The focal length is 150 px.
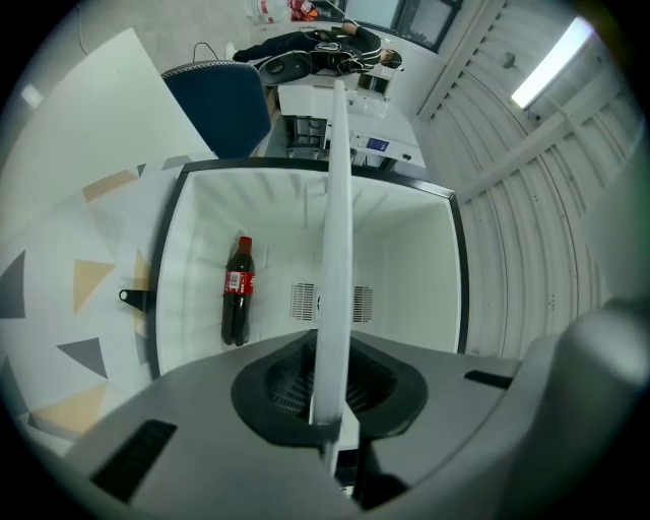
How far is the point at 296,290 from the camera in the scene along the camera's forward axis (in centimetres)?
35.1

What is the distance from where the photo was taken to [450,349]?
0.161m

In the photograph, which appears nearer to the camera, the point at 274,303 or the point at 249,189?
the point at 249,189

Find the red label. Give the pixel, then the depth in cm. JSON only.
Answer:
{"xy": [239, 280], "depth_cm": 28.5}

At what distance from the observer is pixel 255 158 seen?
0.176 metres

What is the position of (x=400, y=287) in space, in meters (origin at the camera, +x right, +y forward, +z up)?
(0.164, 0.305, -0.064)

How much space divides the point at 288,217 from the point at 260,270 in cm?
14.6

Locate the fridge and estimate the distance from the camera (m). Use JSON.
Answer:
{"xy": [406, 265], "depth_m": 0.288}

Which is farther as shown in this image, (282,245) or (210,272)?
(282,245)

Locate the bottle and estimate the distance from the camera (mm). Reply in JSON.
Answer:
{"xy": [235, 318], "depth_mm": 276}

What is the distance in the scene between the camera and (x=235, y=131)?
14.23 inches

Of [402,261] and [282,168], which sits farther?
[402,261]

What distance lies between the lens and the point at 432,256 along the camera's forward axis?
22.2 cm

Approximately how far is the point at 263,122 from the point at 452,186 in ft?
7.627

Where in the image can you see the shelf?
[333,203]

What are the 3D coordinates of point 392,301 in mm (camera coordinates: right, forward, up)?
(160, 333, -101)

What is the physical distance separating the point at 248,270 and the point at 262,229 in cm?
11.2

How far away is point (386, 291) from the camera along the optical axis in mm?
359

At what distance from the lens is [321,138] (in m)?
2.682

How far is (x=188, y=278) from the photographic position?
0.617 feet

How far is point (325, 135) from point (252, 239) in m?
3.276
